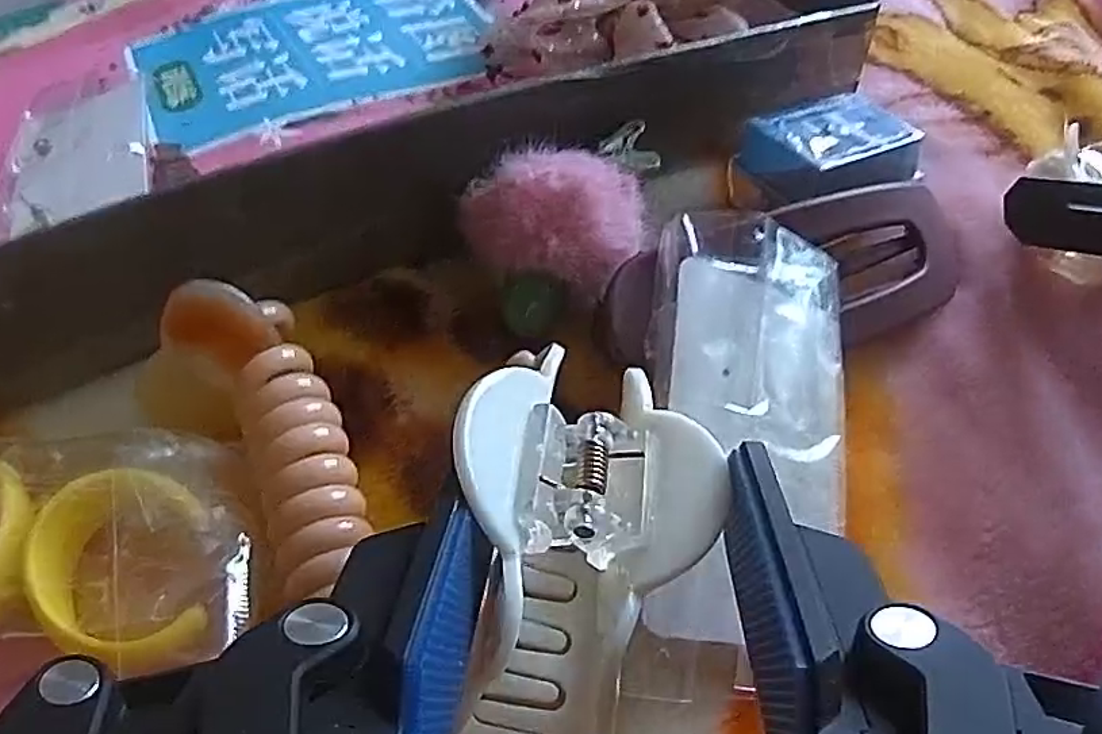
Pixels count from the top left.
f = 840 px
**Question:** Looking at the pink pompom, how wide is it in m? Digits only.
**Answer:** 0.037

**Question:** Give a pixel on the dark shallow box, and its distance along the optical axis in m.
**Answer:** (283, 248), 0.160m

